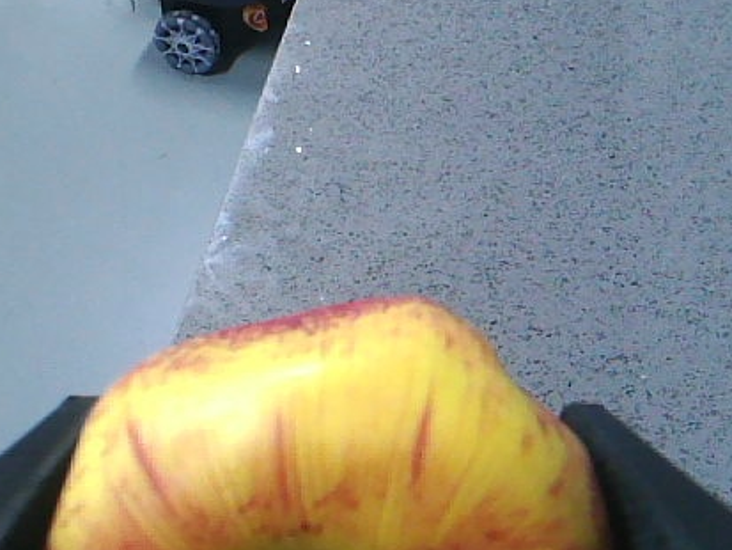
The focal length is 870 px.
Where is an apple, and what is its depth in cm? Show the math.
Location: (318, 504)
Opposite edges: (61, 497), (599, 497)
Size in pixels = 599 − 61 = 538 px
Physical size ≈ 5.8 cm
Depth = focal length × physical size / size in pixels = 870 × 5.8 / 538 = 9.4 cm
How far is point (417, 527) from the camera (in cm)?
8.7
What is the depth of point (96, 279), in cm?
162.8
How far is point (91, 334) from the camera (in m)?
1.55
